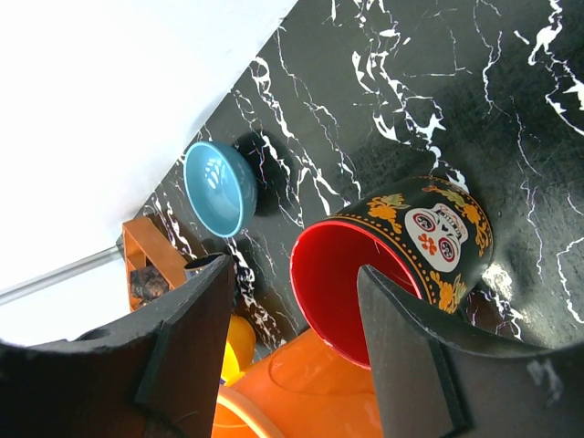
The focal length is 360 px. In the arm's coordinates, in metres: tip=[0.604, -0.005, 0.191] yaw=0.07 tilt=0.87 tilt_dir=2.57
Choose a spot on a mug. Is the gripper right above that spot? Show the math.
Mug: pixel (418, 228)
Going straight down, the gripper lands at: (407, 208)
Gap right in the image ~ 0.010 m
Gap up in the image ~ -0.009 m
Image right, in the arm's axes = (cos(yaw), sin(yaw)) = (cos(0.07), sin(0.07)) = (0.998, 0.070)
Image up, in the arm's axes = (-sin(yaw), cos(yaw)) = (-0.070, 0.998)
Move = gap right * image right + gap up * image up = 0.010 * (0.998, 0.070) + (-0.009) * (-0.070, 0.998) = (0.011, -0.008) m
Target = tip + move = (0.604, -0.005) + (0.011, -0.008) = (0.615, -0.013) m
Length of the move = sqrt(0.011**2 + (-0.008)**2) = 0.014 m
Lined up (within 0.02 m)? 0.014 < 0.02, so yes
